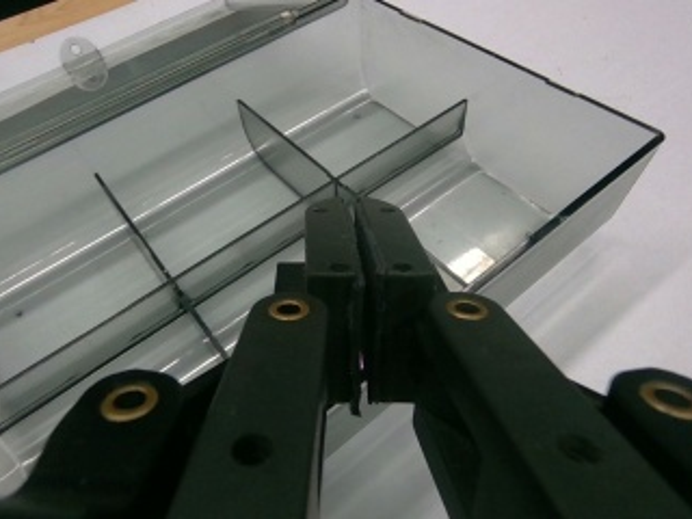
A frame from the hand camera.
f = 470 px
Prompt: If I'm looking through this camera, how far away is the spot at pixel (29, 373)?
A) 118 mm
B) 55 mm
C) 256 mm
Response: A

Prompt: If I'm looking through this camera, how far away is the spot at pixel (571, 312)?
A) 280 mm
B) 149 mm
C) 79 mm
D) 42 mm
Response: B

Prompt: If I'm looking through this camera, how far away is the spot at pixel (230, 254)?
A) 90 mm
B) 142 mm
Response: B

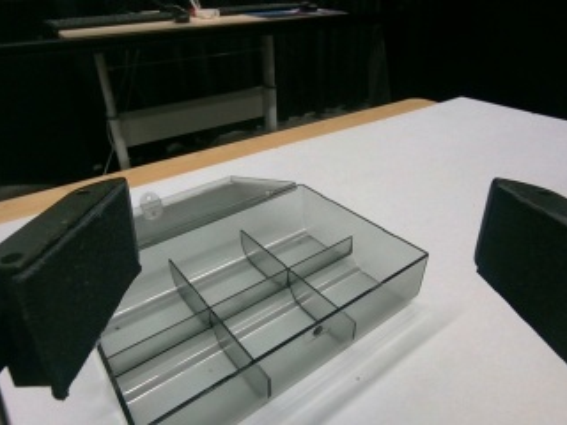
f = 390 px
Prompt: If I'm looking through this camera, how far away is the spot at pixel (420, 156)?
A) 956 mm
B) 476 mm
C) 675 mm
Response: B

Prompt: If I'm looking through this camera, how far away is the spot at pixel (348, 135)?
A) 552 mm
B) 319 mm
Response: A

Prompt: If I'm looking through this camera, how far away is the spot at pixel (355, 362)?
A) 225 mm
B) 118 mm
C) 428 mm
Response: A

